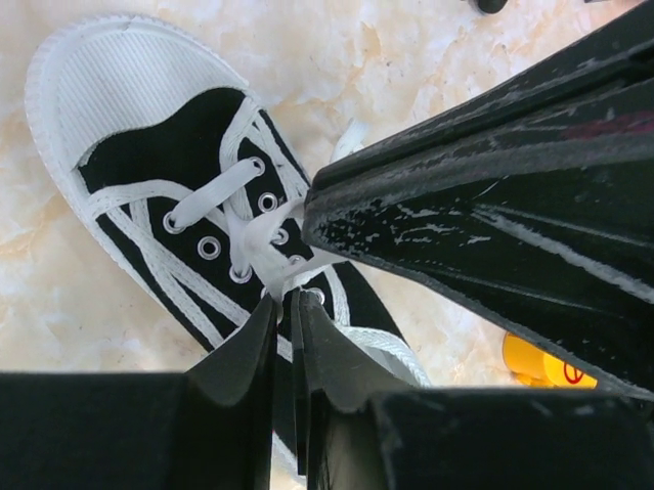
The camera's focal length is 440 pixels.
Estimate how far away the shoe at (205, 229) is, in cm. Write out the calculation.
True size ≈ 8.4 cm
Opposite edges: (132, 277), (302, 168)
Size in pixels = √((302 − 132)² + (277 − 168)²) = 202 px
Distance = focal length × true size ÷ size in pixels = 440 × 8.4 ÷ 202 = 18.3 cm
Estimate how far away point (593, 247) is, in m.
0.08
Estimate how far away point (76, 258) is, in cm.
19.3
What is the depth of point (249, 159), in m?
0.18
